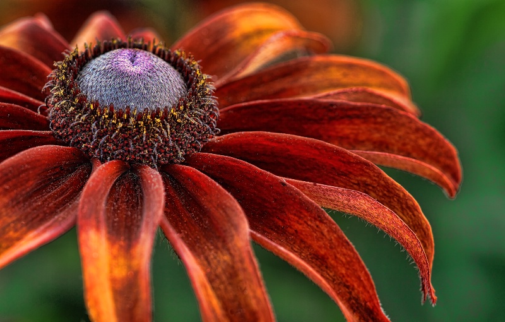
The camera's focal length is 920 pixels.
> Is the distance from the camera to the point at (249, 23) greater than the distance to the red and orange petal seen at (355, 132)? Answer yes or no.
Yes
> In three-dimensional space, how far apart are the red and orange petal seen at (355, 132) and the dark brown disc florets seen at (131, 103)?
Approx. 31 mm
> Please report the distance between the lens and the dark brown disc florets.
Approx. 113 mm
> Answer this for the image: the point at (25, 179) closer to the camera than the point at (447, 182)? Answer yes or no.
Yes
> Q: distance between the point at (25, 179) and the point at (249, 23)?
Approx. 55 mm
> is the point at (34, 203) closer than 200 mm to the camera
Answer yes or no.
Yes
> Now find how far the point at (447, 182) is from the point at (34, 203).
Approx. 55 mm
